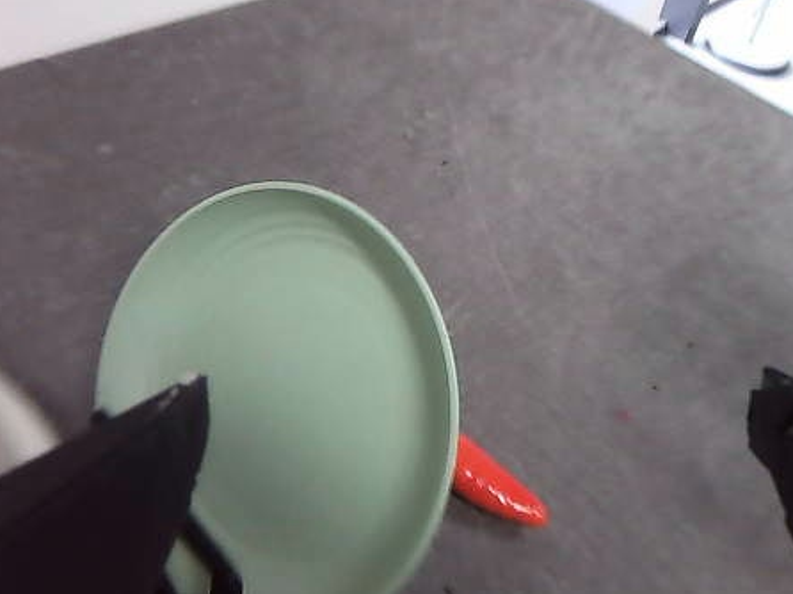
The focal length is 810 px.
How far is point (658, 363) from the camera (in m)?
0.546
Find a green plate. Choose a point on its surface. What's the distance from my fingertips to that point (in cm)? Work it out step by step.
Where the fingertips would meet: at (483, 399), depth ≈ 13.3 cm
Green plate: at (276, 292), depth ≈ 39.4 cm
Forward = object depth - fingertip depth = 39.4 - 13.3 = 26.1 cm
Right of the fingertips ≈ -10.1 cm
Down from the fingertips ≈ 0.1 cm
Total distance = sqrt(forward^2 + right^2 + down^2) = sqrt(26.1^2 + (-10.1)^2 + 0.1^2) = 28.0 cm
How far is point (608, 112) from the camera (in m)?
0.757
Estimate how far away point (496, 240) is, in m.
0.601
